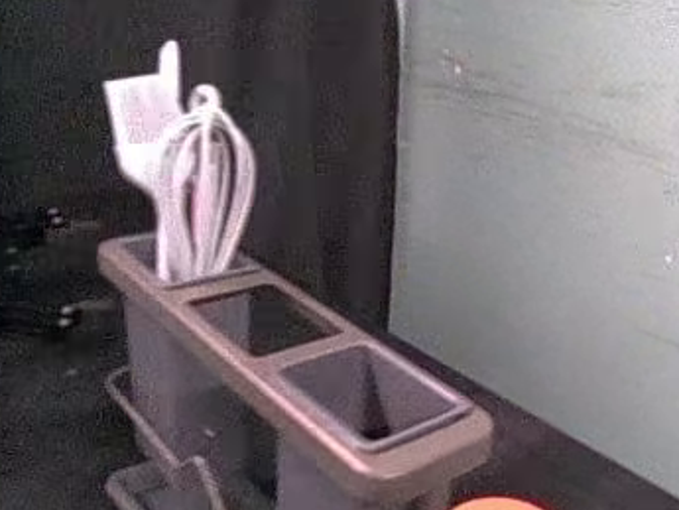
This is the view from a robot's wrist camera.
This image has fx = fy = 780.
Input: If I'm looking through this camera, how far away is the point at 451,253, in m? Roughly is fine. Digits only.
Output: 1.03
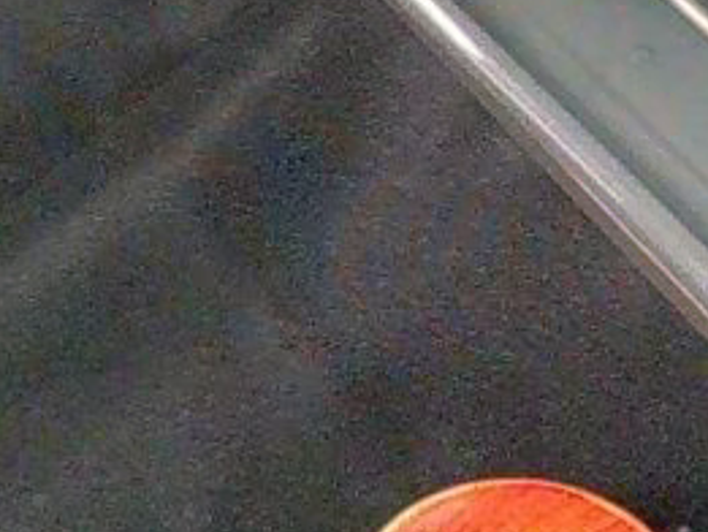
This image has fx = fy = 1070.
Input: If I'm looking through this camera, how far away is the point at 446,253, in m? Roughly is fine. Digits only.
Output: 0.21
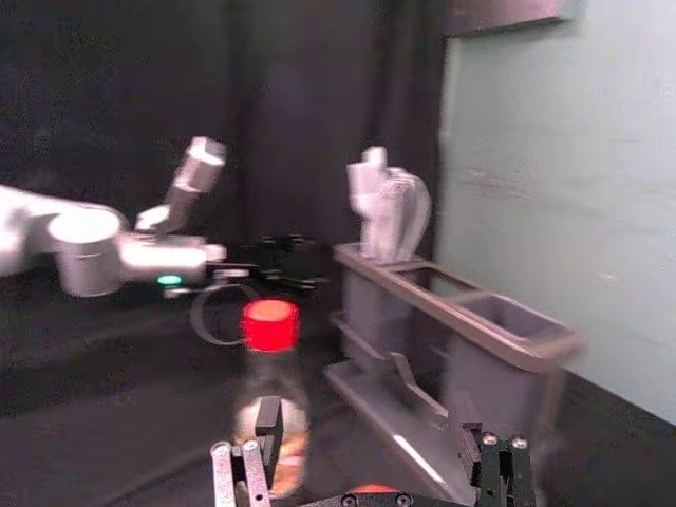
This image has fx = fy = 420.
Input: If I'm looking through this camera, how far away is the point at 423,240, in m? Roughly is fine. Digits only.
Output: 1.05
